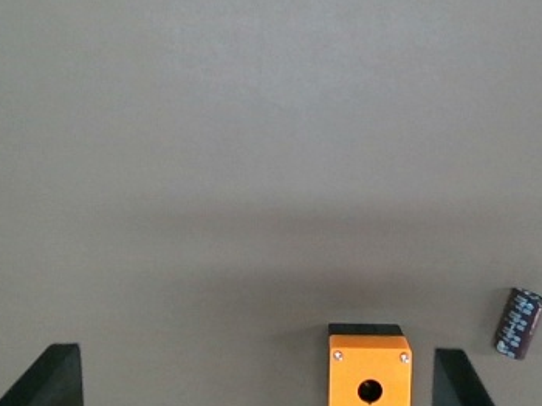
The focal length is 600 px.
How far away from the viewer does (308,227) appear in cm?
58.5

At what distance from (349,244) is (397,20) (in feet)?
0.716

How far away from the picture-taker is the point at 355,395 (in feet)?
1.783

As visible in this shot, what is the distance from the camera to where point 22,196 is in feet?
1.959

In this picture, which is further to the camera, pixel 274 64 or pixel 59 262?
pixel 59 262

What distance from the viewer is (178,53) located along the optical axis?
0.565 meters

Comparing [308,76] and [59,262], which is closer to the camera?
[308,76]

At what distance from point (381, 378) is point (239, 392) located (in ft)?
0.504

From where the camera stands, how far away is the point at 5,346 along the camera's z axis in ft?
2.044

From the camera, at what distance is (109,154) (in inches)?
23.04

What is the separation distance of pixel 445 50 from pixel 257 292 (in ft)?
0.967

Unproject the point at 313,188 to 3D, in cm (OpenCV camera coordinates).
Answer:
(4.1, -1.5, 57.8)

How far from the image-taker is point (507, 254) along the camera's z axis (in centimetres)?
57.7

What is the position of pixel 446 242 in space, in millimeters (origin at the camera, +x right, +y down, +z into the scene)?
(171, 38, 579)

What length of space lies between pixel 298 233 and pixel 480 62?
239 mm

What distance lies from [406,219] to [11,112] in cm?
39.5

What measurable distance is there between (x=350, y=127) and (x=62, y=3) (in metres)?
0.299

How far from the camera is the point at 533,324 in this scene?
558mm

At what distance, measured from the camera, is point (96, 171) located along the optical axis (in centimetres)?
58.9

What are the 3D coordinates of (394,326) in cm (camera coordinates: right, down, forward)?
(12.1, 12.0, 59.4)

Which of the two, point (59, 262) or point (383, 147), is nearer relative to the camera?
point (383, 147)
